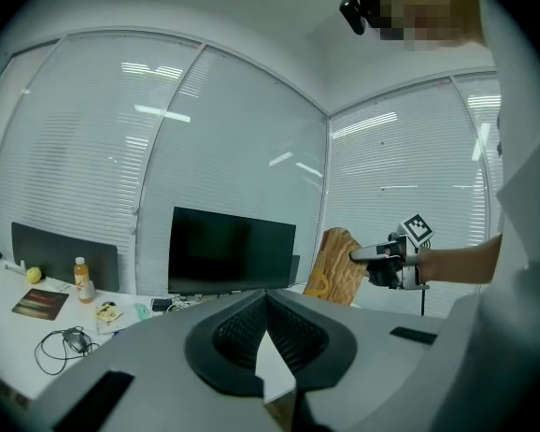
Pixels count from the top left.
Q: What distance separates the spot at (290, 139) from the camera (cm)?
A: 100.2 centimetres.
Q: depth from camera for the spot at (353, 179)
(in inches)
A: 40.0 inches.
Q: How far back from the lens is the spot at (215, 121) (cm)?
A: 69.4 centimetres.
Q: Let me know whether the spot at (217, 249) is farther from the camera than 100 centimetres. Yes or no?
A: No.
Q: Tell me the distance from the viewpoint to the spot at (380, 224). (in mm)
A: 797 millimetres.
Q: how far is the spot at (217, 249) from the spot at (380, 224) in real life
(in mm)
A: 987 millimetres.
